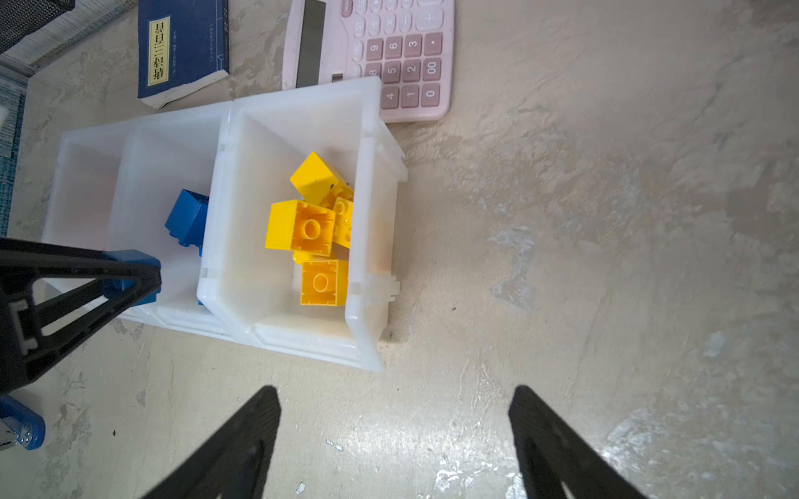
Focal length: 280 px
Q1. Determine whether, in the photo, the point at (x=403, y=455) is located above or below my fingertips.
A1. below

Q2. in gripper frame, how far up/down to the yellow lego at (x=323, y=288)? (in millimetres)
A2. down: 35 mm

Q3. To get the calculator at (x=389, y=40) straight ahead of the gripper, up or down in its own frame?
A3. up

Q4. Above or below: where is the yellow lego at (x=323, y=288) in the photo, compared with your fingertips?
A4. above

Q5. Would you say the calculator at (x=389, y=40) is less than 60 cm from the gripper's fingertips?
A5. yes

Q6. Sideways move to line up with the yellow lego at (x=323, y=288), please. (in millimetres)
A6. left: 52 mm

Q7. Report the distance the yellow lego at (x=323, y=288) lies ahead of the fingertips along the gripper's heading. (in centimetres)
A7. 11.5 cm

